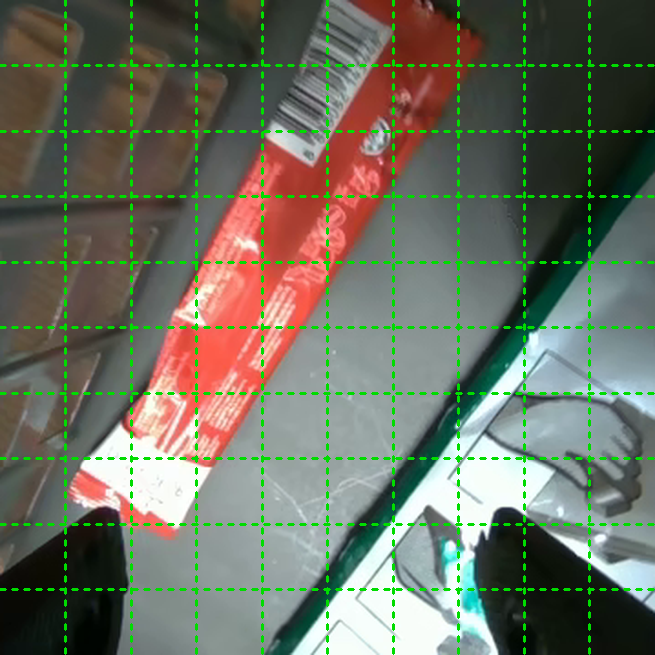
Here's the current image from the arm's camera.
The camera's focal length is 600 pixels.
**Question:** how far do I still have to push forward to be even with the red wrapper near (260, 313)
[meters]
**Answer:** approx. 0.059 metres

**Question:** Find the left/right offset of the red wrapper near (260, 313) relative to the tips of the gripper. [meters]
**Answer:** left 0.009 metres

